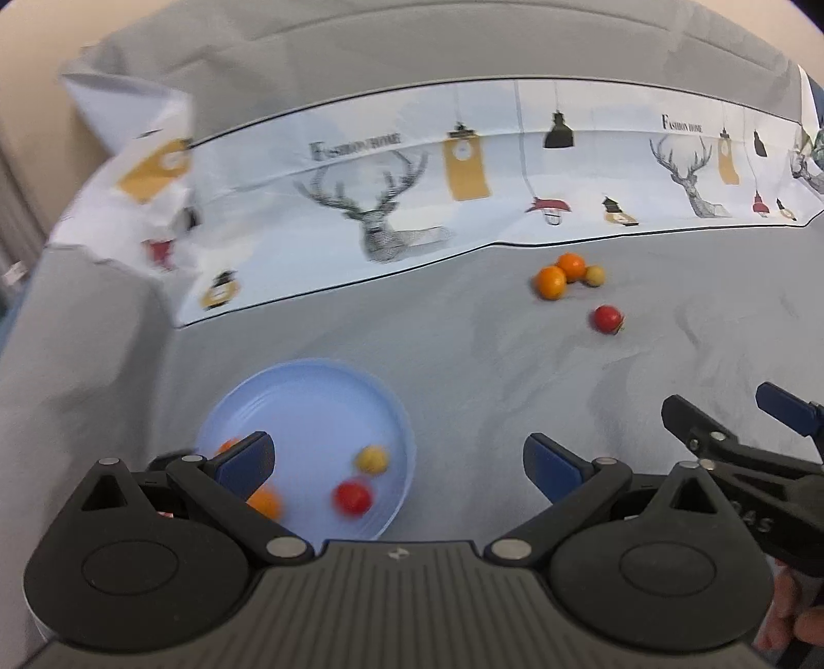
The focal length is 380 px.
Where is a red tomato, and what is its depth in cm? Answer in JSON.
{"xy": [353, 495], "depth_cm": 28.0}
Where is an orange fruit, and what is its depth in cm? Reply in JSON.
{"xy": [550, 282], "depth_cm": 41.2}
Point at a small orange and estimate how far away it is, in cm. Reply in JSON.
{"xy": [573, 265], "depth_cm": 42.0}
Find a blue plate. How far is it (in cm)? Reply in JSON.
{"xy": [322, 409], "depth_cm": 34.7}
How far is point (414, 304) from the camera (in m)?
0.43
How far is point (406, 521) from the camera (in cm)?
28.7
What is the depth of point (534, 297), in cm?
42.8
